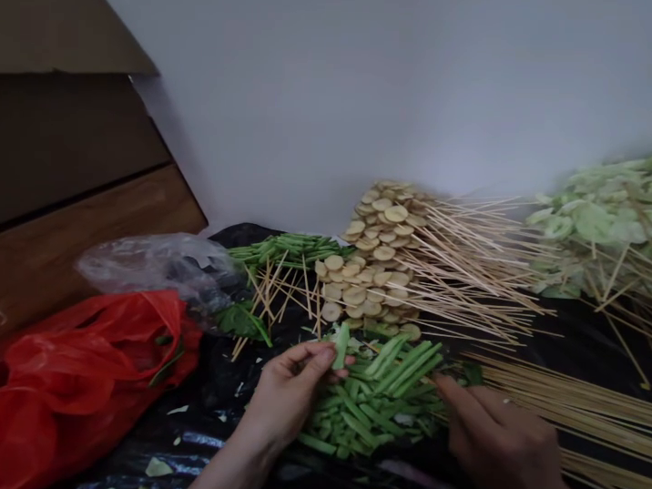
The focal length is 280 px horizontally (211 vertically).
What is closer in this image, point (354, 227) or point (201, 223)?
point (354, 227)

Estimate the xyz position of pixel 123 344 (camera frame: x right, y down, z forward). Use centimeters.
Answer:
(-24.3, 16.1, 35.1)

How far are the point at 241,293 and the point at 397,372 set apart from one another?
1.092 ft

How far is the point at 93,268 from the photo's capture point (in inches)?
16.93

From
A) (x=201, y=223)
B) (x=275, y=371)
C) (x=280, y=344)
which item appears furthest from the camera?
(x=201, y=223)

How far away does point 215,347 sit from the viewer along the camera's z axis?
40.5 cm

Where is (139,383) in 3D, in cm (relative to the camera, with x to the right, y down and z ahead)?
(-20.7, 20.7, 31.8)

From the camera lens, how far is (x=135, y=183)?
1.811ft

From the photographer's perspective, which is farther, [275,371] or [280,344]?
[280,344]

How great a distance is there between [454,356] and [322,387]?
7.30 inches

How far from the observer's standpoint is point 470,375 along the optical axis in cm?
32.4

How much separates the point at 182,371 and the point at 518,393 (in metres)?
0.41

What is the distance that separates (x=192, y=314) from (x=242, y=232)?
272mm

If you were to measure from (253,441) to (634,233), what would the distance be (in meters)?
0.53

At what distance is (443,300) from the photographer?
36.1cm

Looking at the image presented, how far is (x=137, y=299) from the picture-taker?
0.37 meters

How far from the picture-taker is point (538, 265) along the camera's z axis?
45.9 cm

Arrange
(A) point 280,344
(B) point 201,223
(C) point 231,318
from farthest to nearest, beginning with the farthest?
(B) point 201,223, (C) point 231,318, (A) point 280,344

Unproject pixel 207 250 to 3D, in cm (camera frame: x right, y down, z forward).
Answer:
(-18.5, 1.6, 46.8)

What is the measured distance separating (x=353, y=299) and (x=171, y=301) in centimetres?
24.0

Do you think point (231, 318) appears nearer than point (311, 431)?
No

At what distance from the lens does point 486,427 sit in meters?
0.18

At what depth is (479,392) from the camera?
0.21 metres
